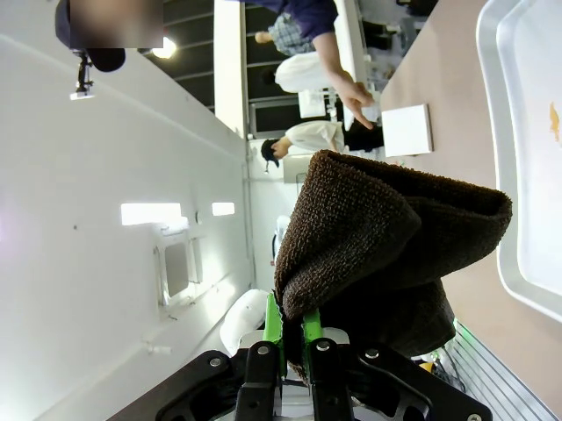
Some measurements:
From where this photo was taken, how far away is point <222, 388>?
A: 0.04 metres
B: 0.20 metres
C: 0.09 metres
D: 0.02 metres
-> C
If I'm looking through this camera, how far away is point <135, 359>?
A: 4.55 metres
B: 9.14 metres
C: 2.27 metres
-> C
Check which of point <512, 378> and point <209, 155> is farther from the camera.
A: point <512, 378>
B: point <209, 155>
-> B
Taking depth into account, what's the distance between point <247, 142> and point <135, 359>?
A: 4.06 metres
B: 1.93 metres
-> A
